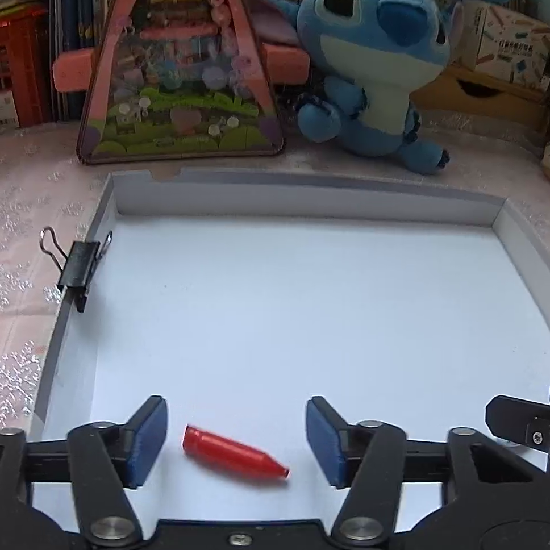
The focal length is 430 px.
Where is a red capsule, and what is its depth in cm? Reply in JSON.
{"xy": [228, 454], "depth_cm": 16.5}
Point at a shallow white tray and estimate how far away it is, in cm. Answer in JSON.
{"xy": [243, 297], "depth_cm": 23.5}
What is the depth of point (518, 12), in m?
0.370
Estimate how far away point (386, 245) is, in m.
0.274
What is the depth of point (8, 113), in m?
0.373
